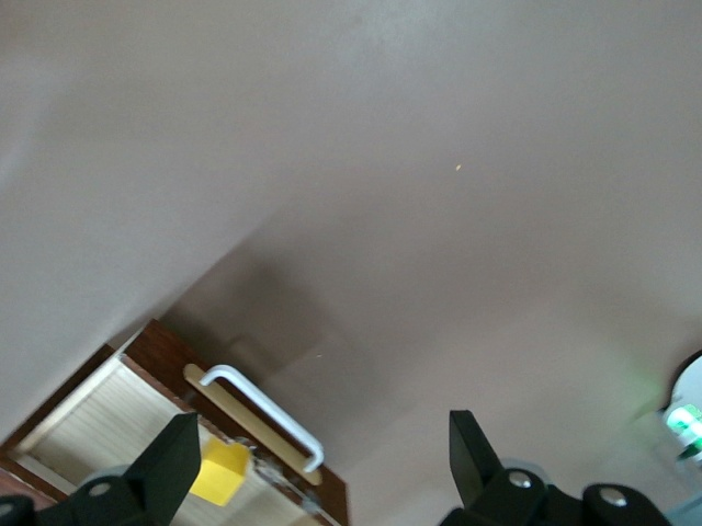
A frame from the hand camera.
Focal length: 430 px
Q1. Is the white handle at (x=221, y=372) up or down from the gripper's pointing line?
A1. It's down in the gripper's frame.

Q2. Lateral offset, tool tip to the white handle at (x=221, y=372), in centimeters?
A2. Close to 12.5 cm left.

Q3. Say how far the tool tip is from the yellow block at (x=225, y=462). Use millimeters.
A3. Approximately 356 mm.

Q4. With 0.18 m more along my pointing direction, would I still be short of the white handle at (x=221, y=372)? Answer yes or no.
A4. yes

